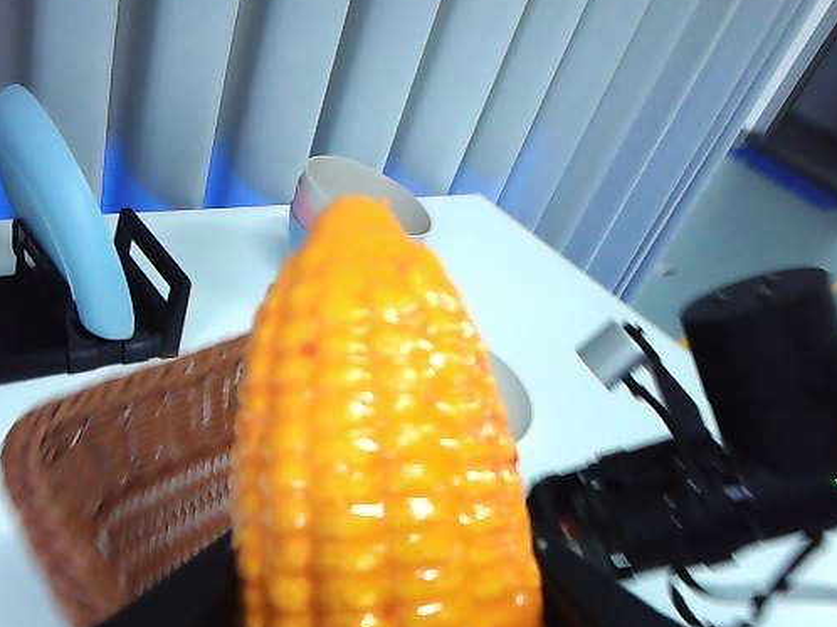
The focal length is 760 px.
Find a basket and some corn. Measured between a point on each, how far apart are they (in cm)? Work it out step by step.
Basket: at (128, 478), depth ≈ 40.3 cm
Corn: at (384, 525), depth ≈ 9.2 cm
Offset in the image plane ≈ 13.8 cm
Depth offset = 40.3 − 9.2 = 31.1 cm
Total distance = √(offset in the image plane² + depth offset²) = √(13.8² + 31.1²) = 34.0 cm
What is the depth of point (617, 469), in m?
0.38
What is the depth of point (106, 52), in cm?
72.4
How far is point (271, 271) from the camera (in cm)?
83.8
